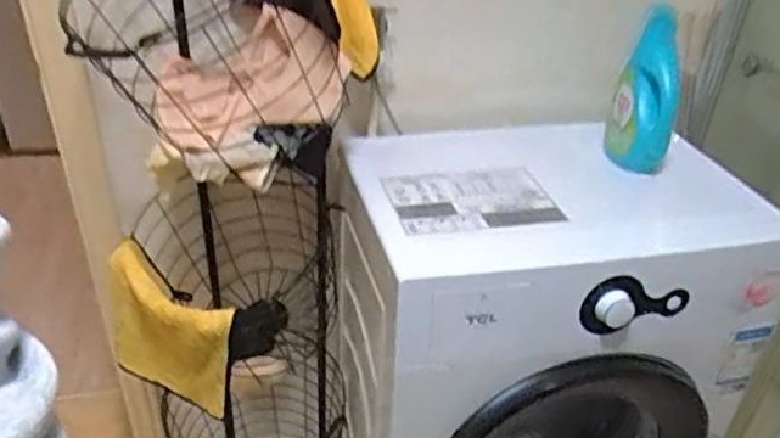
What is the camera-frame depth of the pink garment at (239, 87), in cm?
103.1
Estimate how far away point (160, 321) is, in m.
1.049
